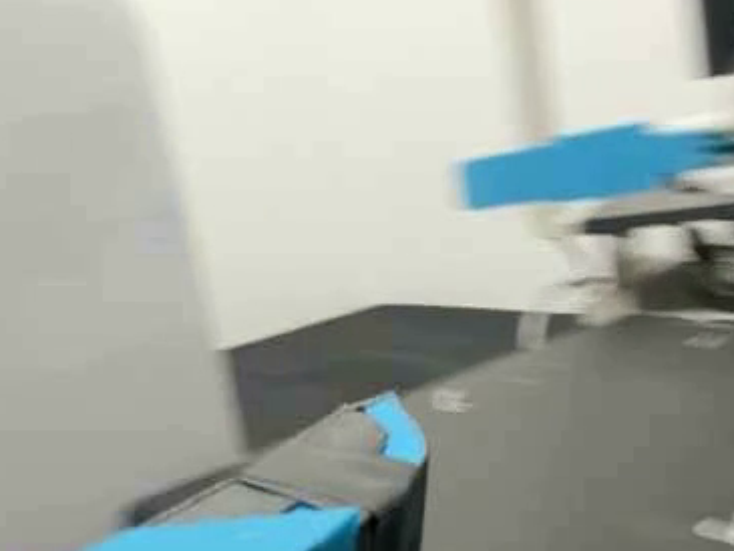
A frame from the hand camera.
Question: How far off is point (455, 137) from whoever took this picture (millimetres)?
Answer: 1151

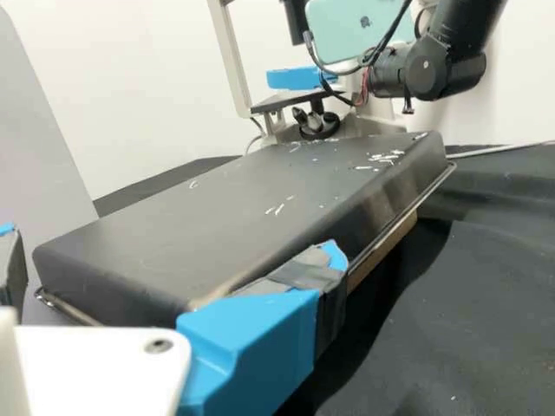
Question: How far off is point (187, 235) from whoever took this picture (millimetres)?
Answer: 293

